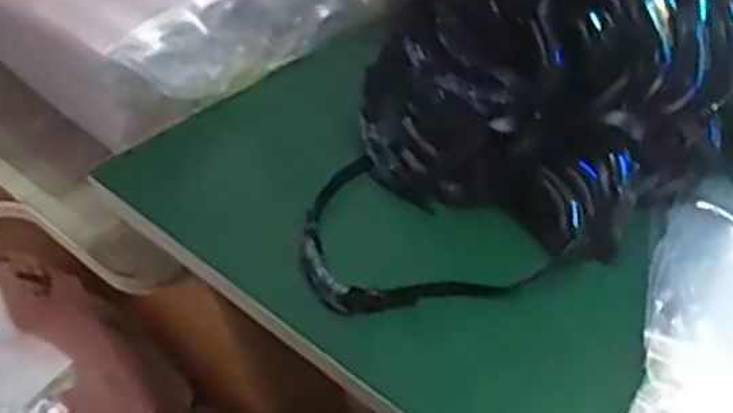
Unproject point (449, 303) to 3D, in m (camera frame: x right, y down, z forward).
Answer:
(0.055, 0.063, 0.571)

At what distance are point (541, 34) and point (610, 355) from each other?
22.2 cm

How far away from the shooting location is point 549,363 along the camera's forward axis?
1.730 ft

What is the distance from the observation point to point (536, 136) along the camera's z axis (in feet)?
2.00

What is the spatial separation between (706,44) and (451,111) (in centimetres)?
19.2

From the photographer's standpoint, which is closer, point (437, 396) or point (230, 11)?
point (437, 396)

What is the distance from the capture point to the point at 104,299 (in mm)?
1028

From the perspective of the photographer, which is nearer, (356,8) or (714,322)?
(714,322)

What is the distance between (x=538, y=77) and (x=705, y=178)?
5.77 inches

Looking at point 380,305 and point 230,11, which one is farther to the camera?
point 230,11

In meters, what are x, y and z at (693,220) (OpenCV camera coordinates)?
(0.231, 0.009, 0.598)

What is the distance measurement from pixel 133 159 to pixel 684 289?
42.8 centimetres

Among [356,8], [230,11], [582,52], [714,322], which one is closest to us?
[714,322]

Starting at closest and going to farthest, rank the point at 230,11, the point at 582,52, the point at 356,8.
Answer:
the point at 582,52, the point at 230,11, the point at 356,8

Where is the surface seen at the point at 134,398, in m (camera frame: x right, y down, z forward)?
(-0.235, 0.204, 0.999)

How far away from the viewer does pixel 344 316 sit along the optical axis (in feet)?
1.93

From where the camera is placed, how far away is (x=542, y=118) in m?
0.60

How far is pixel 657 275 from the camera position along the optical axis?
54.5cm

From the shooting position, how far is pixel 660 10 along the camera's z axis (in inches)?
20.97

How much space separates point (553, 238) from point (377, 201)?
13.8 cm

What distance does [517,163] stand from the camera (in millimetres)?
613

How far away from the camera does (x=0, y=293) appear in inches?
39.11

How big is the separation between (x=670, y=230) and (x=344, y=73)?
1.115 ft
